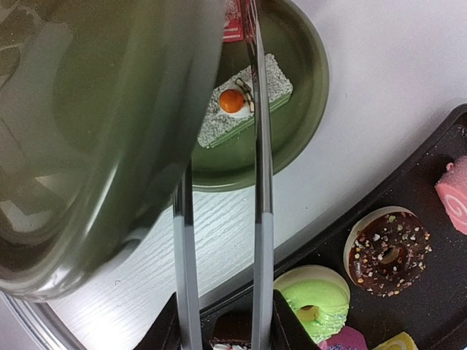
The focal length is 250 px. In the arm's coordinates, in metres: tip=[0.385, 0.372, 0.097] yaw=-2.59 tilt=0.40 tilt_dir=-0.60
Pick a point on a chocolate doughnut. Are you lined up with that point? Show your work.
Chocolate doughnut: pixel (368, 255)
Where the gripper would land: (248, 231)
Offset right in the image ≈ 0.085 m
Offset up in the image ≈ -0.007 m
Image right, in the arm's axes = (cos(yaw), sin(yaw)) = (cos(-2.59), sin(-2.59)) = (-0.852, -0.524)
Image up, in the arm's axes = (-sin(yaw), cos(yaw)) = (0.524, -0.852)
Move = offset right · image right + offset up · image up = 0.085 · (-0.852, -0.524) + (-0.007) · (0.524, -0.852) = (-0.076, -0.039) m
New position = tip + move = (0.385, 0.372) + (-0.076, -0.039) = (0.309, 0.333) m
Distance to move = √((-0.076)² + (-0.039)²) = 0.085 m
Lined up (within 0.02 m)? 0.085 ≥ 0.02, so no
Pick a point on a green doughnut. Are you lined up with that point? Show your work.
Green doughnut: pixel (317, 284)
Where the gripper would land: (248, 231)
Offset right in the image ≈ 0.051 m
Offset up in the image ≈ -0.030 m
Image right, in the arm's axes = (cos(yaw), sin(yaw)) = (cos(-2.59), sin(-2.59)) = (-0.852, -0.524)
Image up, in the arm's axes = (-sin(yaw), cos(yaw)) = (0.524, -0.852)
Move = offset right · image right + offset up · image up = 0.051 · (-0.852, -0.524) + (-0.030) · (0.524, -0.852) = (-0.059, -0.001) m
New position = tip + move = (0.385, 0.372) + (-0.059, -0.001) = (0.326, 0.371) m
Distance to move = √((-0.059)² + (-0.001)²) = 0.059 m
Lined up (within 0.02 m)? 0.059 ≥ 0.02, so no
